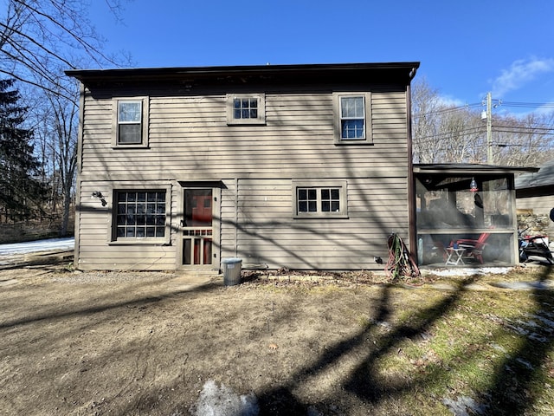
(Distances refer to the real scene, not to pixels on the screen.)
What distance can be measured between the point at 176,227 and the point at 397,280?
19.5ft

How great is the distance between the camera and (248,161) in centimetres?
700

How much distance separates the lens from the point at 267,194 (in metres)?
6.95

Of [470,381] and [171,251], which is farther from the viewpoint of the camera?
[171,251]

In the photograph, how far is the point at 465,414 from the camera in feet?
6.95

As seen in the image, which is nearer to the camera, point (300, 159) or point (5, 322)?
point (5, 322)

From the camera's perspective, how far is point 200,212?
277 inches

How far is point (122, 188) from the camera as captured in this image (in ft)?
23.1

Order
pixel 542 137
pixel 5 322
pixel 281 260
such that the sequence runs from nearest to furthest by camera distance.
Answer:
1. pixel 5 322
2. pixel 281 260
3. pixel 542 137

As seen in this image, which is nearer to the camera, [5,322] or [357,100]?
[5,322]

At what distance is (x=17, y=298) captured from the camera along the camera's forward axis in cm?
511

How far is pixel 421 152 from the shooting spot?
87.1 ft

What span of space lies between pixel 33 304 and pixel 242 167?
5.17 meters

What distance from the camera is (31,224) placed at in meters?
20.2

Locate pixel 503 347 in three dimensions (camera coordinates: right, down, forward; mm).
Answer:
(2882, 1769, 3229)

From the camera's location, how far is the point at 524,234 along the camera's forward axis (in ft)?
36.5

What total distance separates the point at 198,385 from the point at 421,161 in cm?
2950

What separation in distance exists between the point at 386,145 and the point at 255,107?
12.3 feet

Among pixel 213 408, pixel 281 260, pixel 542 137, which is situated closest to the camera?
pixel 213 408

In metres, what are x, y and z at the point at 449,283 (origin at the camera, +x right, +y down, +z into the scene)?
(4.04, 1.77, 5.94)

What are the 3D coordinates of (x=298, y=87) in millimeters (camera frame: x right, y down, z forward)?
(590, -3357, 7051)

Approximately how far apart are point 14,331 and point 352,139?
25.2 feet

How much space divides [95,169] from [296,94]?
6.00m
